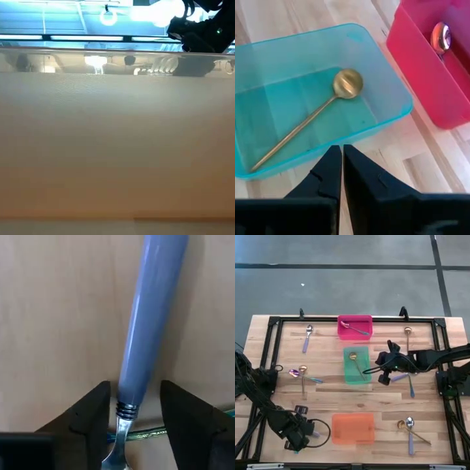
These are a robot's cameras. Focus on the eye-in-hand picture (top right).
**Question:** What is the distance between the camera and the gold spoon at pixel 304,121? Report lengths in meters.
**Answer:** 0.257 meters

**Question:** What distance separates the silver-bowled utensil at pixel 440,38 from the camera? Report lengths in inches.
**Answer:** 13.5 inches

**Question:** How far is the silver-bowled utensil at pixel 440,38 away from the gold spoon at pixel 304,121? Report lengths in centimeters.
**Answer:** 26.6 centimeters

